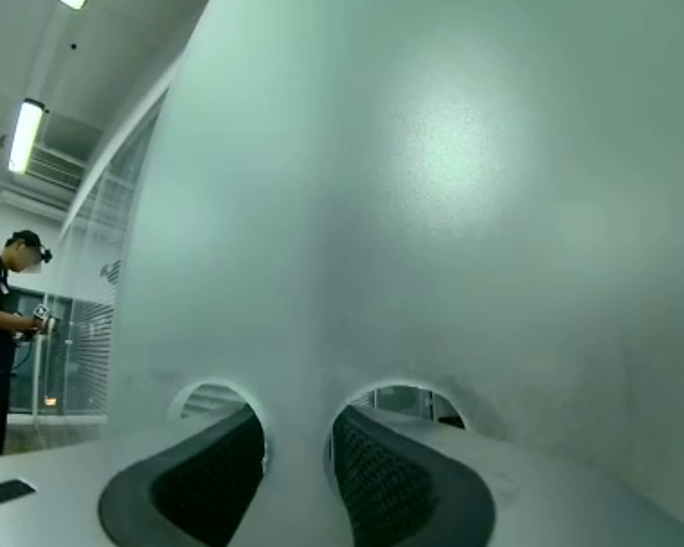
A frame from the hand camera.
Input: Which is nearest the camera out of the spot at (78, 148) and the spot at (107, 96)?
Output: The spot at (107, 96).
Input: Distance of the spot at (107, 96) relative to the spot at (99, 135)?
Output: Approx. 2.1 ft.
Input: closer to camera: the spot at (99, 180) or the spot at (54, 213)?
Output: The spot at (99, 180).
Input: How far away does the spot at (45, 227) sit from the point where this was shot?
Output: Approx. 7.5 ft.
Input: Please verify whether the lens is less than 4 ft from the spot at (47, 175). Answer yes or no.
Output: No.
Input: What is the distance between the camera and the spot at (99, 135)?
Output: Approx. 7.6 ft.
